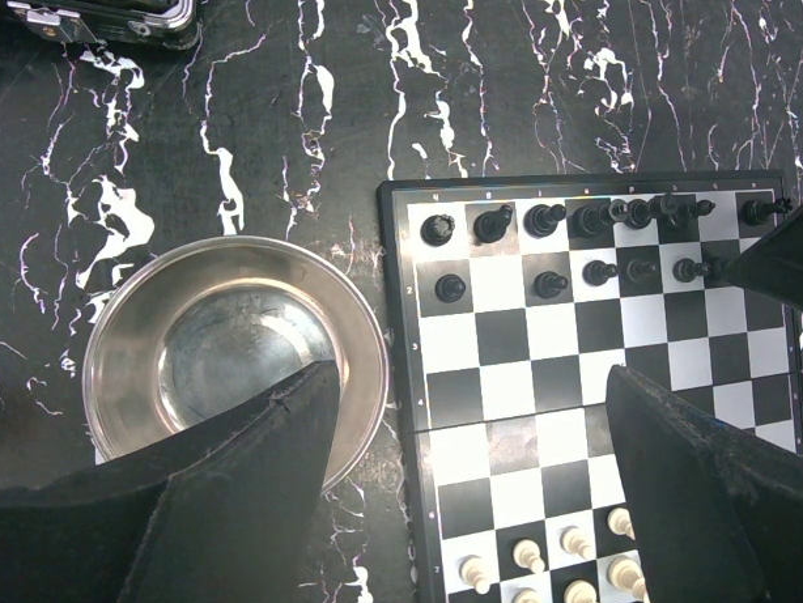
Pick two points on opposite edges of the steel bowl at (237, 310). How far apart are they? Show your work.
Physical span ≈ 13.7 cm
Opposite edges: (91, 336), (387, 376)
Apparent span = √((387 − 91)² + (376 − 336)²) = 299 px
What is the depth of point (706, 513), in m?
0.086
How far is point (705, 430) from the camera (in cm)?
9.6
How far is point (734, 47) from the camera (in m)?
0.403
